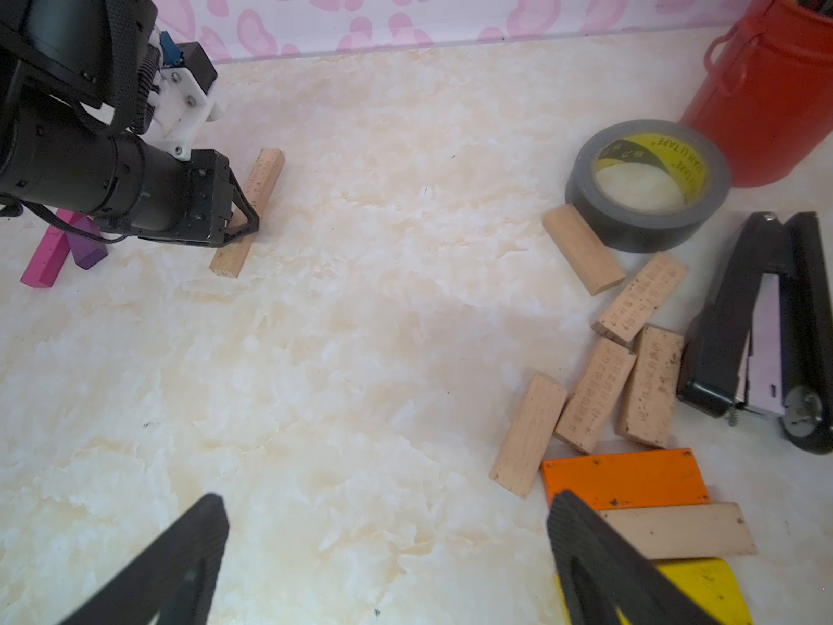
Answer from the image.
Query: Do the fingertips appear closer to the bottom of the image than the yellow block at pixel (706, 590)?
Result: No.
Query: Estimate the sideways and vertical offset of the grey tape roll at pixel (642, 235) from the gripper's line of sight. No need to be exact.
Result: For the TCP to aim directly at the grey tape roll at pixel (642, 235), the required in-plane correction is 201 mm to the right and 17 mm up.
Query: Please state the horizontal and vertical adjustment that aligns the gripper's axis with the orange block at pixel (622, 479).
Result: To line the gripper up with the orange block at pixel (622, 479) in its own frame, it should move 151 mm to the right and 97 mm down.
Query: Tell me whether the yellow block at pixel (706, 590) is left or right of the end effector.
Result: With the gripper as reference, the yellow block at pixel (706, 590) sits to the right.
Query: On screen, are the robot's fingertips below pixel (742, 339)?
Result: Yes.
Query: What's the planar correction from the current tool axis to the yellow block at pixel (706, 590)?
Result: To line the gripper up with the yellow block at pixel (706, 590) in its own frame, it should move 176 mm to the right and 123 mm down.
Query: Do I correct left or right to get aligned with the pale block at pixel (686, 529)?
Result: Horizontally, the pale block at pixel (686, 529) is offset from the gripper to the right.
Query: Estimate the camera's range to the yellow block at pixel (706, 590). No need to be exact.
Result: From the lens, the yellow block at pixel (706, 590) is about 190 mm away.
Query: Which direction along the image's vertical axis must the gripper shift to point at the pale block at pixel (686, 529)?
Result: To point straight at the pale block at pixel (686, 529), the robot's hand shifts in its camera picture down.
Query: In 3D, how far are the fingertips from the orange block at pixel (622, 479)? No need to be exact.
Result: From the end effector fingertips to the orange block at pixel (622, 479) it is 201 mm.
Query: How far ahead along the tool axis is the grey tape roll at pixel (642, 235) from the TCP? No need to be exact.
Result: Only counting the approach direction, the grey tape roll at pixel (642, 235) is forward of the fingertip plane by 207 mm.
